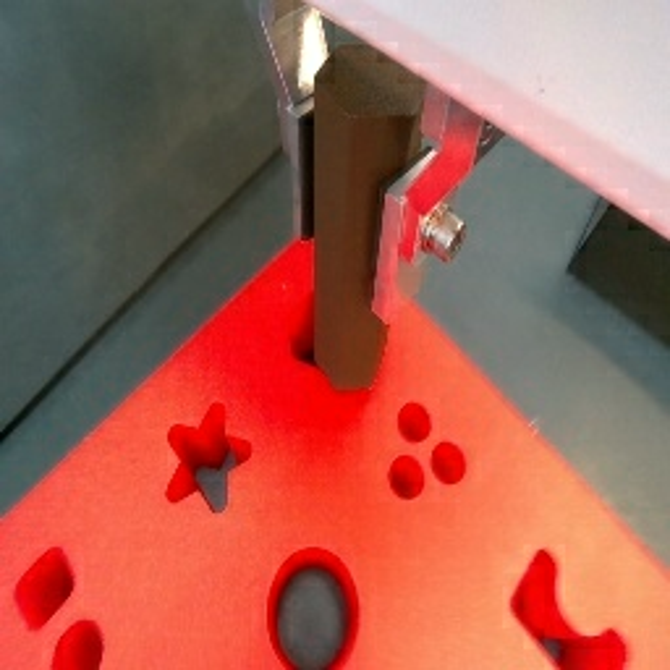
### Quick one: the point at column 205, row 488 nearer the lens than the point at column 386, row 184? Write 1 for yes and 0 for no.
0

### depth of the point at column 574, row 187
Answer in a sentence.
The point at column 574, row 187 lies at roughly 323 millimetres from the camera.

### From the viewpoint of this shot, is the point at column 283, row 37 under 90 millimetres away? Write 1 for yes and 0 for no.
0

